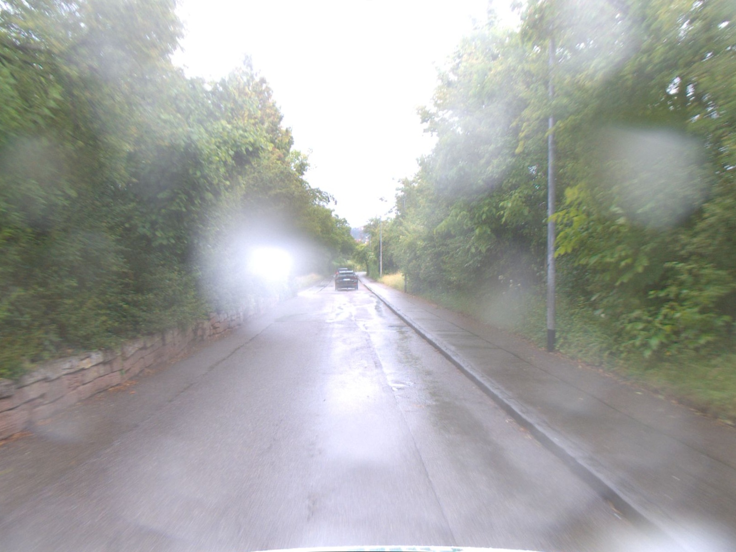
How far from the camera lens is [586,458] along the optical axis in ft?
19.5

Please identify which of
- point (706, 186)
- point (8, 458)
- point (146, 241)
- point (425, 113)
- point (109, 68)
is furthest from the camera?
point (425, 113)

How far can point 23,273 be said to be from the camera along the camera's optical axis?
8.02 metres

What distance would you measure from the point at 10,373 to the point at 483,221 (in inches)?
471

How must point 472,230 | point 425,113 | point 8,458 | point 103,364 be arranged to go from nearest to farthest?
point 8,458 < point 103,364 < point 425,113 < point 472,230

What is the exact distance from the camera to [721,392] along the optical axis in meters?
6.89

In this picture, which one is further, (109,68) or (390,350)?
(390,350)

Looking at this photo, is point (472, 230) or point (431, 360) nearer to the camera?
point (431, 360)

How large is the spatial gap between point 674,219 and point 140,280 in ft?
24.4

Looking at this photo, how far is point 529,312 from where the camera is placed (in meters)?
15.1

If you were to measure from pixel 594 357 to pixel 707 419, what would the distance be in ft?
12.5

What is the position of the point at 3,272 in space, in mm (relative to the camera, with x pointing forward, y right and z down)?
(6887, -3385, -31)

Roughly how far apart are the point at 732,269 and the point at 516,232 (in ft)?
31.1

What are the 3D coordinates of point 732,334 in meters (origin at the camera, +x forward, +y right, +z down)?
(8.16, 4.00, 0.61)

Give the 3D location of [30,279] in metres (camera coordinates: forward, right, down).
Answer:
(8.23, -3.75, 0.04)

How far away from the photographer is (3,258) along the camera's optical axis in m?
7.14

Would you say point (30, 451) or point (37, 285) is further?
point (37, 285)

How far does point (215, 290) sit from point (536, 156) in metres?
7.33

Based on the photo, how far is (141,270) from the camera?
440 inches

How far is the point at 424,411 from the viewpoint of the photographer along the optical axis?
28.0 feet

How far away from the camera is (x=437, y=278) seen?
29624 millimetres

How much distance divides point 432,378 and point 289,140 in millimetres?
17093

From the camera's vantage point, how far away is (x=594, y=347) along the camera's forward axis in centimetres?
1082
